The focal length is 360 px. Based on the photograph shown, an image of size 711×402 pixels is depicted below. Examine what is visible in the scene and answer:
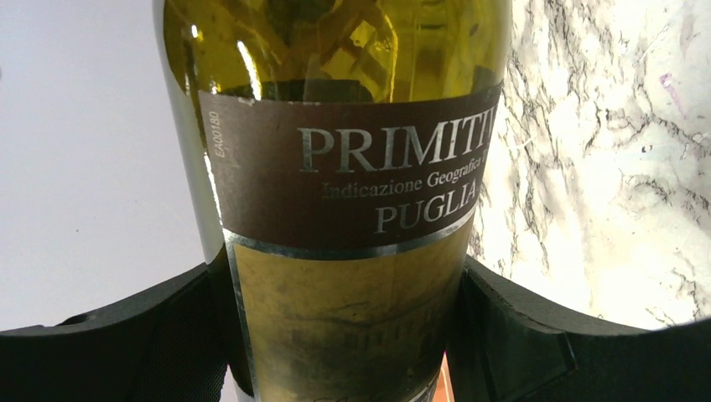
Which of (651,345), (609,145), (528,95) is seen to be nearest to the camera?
(651,345)

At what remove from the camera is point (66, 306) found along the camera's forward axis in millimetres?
572

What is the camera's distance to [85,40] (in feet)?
1.898

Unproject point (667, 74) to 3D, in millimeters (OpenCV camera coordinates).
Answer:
(163, -69, 190)

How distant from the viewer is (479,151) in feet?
0.238

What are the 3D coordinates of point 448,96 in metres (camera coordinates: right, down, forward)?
(0.015, -0.018, 0.061)

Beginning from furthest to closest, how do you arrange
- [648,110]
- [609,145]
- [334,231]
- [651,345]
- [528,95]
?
[528,95] → [609,145] → [648,110] → [334,231] → [651,345]

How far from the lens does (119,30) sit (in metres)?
0.593

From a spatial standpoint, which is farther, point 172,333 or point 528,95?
point 528,95

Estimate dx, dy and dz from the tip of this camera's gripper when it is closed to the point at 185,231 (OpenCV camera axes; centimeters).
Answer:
(-29.1, 2.6, 47.4)

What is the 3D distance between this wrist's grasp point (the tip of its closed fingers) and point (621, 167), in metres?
0.189

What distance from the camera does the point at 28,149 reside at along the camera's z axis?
21.91 inches

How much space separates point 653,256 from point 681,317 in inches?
1.40

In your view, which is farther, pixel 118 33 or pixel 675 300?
pixel 118 33

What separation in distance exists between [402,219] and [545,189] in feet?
0.842

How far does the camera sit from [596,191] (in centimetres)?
24.1

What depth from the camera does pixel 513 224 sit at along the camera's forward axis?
32.5 cm

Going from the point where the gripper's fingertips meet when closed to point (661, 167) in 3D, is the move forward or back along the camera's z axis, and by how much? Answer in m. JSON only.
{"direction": "forward", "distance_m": 0.050}

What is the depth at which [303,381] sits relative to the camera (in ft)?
0.272

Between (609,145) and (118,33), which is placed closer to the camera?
(609,145)

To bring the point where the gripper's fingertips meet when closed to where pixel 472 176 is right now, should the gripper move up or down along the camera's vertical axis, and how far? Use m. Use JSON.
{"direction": "up", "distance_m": 0.025}

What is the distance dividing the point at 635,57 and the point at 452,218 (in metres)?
0.208

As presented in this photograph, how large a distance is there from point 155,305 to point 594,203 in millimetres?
263

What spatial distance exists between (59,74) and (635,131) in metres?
0.748

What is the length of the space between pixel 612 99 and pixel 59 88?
0.730m

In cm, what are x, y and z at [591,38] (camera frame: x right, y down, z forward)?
(14.6, -10.5, 22.6)

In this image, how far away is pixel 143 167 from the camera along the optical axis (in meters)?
0.603
